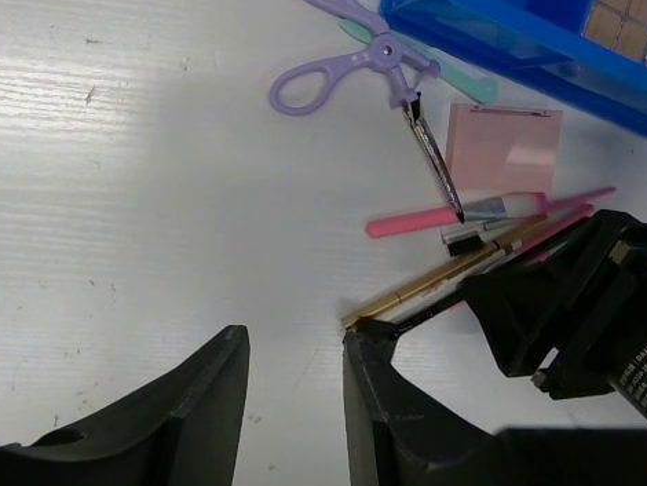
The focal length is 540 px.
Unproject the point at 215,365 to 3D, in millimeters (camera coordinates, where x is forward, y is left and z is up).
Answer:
(112, 23, -26)

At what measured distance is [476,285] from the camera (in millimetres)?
332

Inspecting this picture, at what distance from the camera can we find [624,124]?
362 millimetres

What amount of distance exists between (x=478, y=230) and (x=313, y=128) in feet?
0.42

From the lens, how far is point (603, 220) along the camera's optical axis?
0.25 m

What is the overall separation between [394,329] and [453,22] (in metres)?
0.18

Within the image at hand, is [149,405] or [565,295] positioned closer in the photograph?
[149,405]

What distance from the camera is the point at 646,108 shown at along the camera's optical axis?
1.055 ft

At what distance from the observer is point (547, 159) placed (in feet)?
1.16

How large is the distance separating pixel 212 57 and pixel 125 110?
5.3cm

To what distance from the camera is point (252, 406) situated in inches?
13.26

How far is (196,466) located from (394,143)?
0.860 ft

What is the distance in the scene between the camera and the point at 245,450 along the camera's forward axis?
34.2 cm

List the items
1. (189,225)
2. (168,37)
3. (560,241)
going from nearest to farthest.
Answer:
(168,37), (189,225), (560,241)

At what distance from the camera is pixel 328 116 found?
311mm

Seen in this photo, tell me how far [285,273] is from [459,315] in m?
0.13

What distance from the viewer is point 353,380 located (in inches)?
4.29

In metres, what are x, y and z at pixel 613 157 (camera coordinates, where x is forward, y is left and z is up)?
(0.374, -0.197, 0.058)

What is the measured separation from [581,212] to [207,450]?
34.3 centimetres

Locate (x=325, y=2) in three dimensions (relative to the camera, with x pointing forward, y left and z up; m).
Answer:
(0.294, -0.001, 0.127)

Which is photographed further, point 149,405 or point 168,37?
point 168,37

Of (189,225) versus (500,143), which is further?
(500,143)

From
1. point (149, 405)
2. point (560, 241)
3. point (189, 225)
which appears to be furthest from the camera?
point (560, 241)
